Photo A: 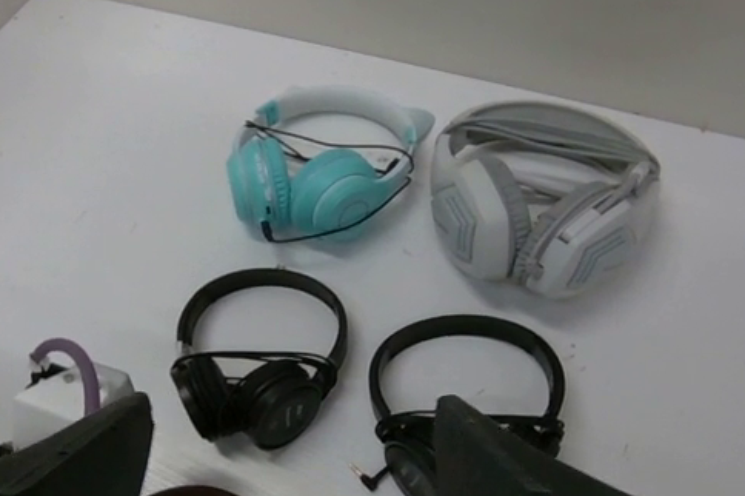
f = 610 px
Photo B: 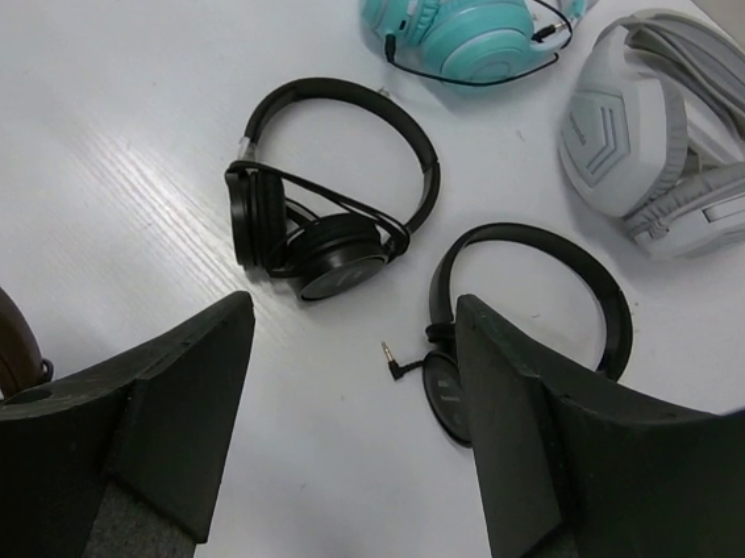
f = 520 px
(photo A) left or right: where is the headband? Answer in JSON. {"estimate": "left"}
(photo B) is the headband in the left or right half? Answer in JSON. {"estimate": "right"}
